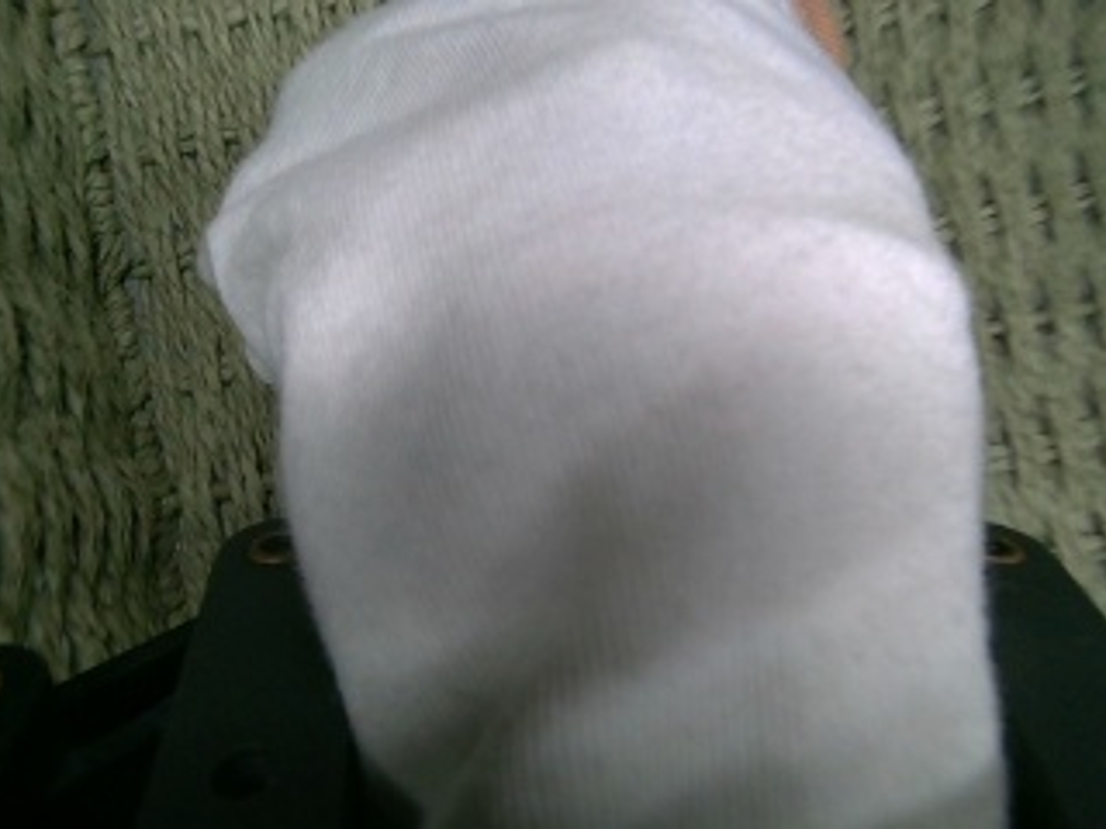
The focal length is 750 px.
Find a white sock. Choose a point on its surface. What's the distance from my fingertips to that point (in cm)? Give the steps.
Where the fingertips would meet: at (609, 428), depth ≈ 11.2 cm
White sock: at (623, 450), depth ≈ 5.9 cm
Ahead = object depth - fingertip depth = 5.9 - 11.2 = -5.3 cm
Right of the fingertips ≈ -0.4 cm
Down from the fingertips ≈ 0.1 cm
Total distance = √(ahead² + right² + down²) = √((-5.3)² + (-0.4)² + 0.1²) = 5.3 cm
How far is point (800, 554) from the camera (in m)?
0.057
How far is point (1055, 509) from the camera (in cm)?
15.7
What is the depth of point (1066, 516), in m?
0.157
